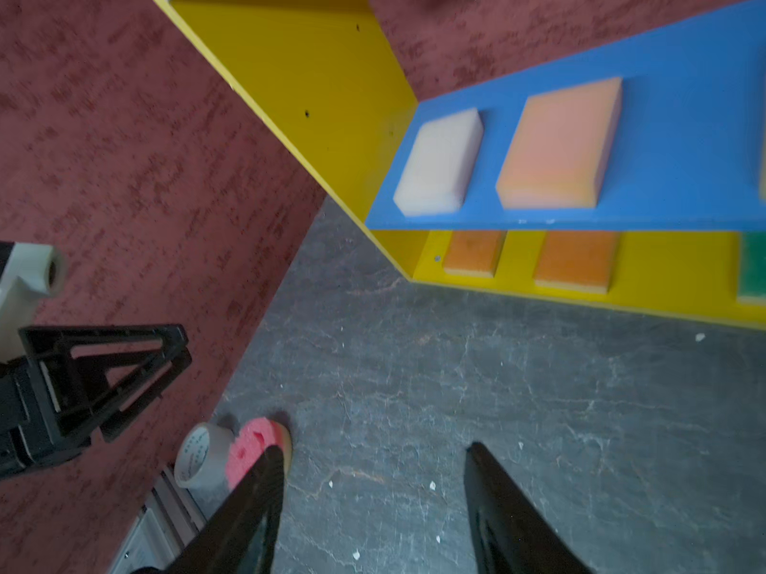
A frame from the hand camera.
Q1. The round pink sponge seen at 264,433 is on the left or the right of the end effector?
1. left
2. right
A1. 1

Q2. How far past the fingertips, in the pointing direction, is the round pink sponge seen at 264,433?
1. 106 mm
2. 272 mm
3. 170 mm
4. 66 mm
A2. 2

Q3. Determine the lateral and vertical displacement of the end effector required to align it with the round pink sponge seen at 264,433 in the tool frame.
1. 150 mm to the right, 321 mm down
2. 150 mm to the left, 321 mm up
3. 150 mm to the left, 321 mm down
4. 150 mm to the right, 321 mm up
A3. 3

